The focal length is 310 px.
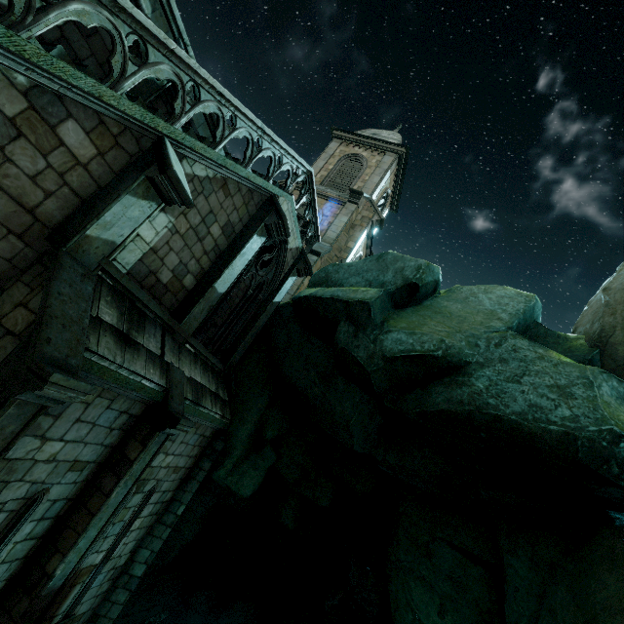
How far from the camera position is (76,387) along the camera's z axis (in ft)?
12.5

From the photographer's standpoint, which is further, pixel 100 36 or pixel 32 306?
pixel 100 36

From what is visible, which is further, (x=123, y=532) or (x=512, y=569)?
(x=123, y=532)

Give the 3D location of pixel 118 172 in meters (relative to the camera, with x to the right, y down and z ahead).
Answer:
(-3.13, -2.26, 5.05)

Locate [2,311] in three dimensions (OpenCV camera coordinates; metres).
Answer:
(-4.02, -0.01, 4.05)

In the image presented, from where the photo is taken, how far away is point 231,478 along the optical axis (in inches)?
395

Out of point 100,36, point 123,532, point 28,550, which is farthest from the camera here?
point 123,532

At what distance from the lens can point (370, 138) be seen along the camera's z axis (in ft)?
70.8

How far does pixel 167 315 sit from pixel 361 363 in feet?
15.0

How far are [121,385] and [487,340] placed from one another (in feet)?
23.6

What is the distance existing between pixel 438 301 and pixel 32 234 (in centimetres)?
810

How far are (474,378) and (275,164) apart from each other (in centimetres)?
719

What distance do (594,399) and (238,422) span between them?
8852 millimetres

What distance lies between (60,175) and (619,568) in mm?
9778

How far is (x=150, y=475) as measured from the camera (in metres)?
7.70

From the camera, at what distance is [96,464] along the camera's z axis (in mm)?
5902

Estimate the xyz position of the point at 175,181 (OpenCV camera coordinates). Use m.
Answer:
(-2.20, -2.10, 5.04)

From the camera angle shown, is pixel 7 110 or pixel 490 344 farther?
pixel 490 344

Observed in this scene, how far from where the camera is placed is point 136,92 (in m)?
6.93

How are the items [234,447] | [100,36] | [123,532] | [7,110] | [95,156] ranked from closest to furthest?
[7,110] < [95,156] < [100,36] < [123,532] < [234,447]

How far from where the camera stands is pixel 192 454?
9.23 meters

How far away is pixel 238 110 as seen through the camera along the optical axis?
6.52 m

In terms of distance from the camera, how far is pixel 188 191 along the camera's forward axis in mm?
5477
